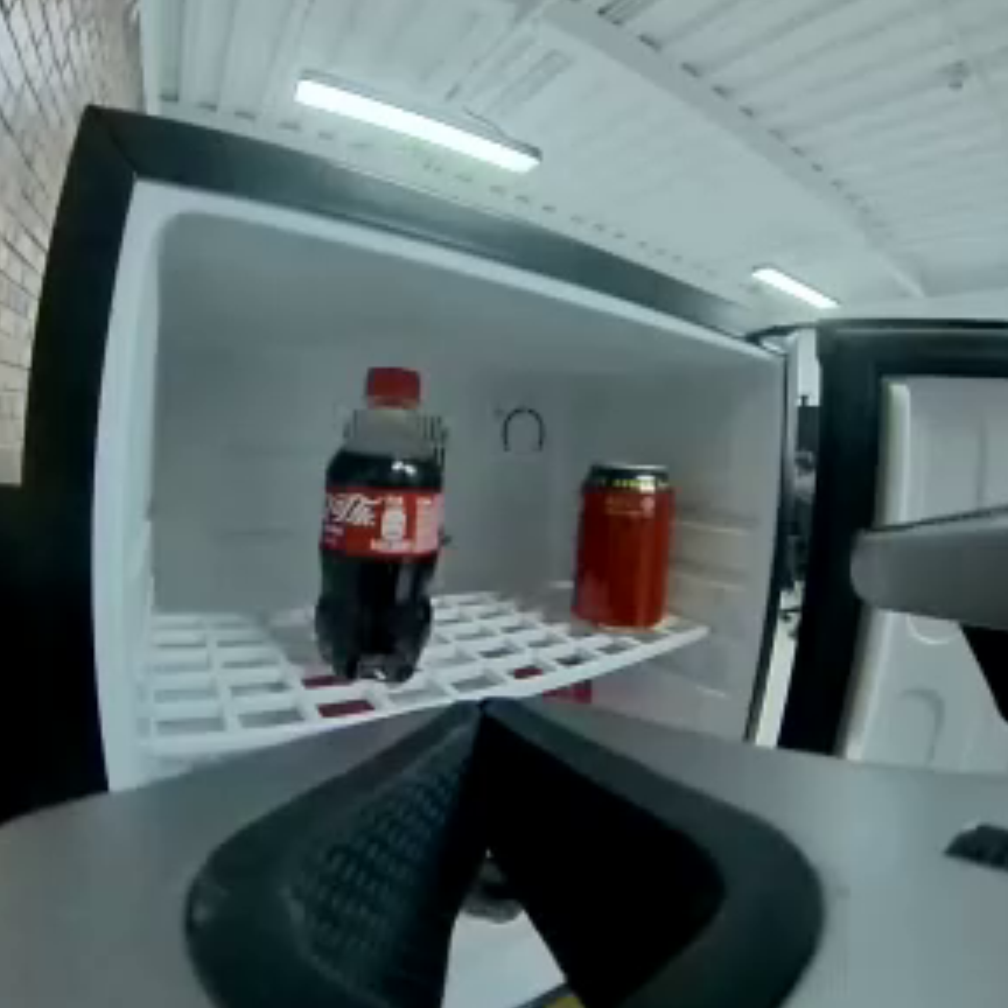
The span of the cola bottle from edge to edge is 2.3 inches.
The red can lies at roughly 13.1 inches from the camera.
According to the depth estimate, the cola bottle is 9.5 inches from the camera.
